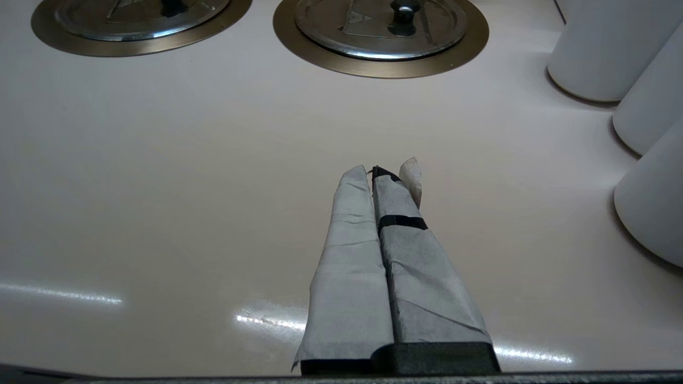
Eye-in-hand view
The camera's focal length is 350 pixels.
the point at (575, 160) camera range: 34.7 centimetres
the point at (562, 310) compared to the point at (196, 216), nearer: the point at (562, 310)
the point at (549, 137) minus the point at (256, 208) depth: 5.5 centimetres
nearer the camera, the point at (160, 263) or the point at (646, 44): the point at (160, 263)
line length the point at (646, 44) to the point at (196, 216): 46.5 centimetres
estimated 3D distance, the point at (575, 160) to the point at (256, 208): 31.9 centimetres
